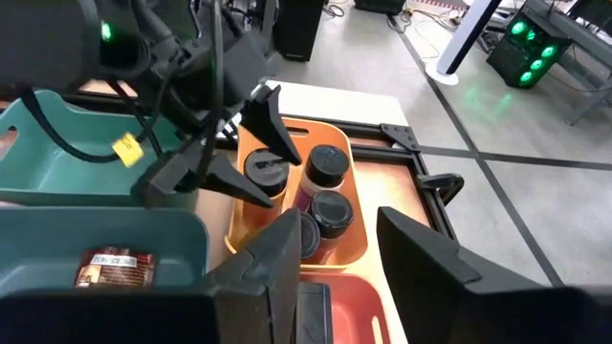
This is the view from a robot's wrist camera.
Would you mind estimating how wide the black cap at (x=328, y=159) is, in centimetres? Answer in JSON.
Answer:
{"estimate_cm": 4.1}
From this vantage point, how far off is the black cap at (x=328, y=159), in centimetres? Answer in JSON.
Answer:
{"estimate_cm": 33.4}
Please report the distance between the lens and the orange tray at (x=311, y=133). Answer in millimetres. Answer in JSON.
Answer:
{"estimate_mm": 437}
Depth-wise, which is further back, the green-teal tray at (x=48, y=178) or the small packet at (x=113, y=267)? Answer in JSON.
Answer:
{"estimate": "green-teal tray"}
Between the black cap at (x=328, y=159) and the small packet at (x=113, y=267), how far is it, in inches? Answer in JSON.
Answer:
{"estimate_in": 9.2}
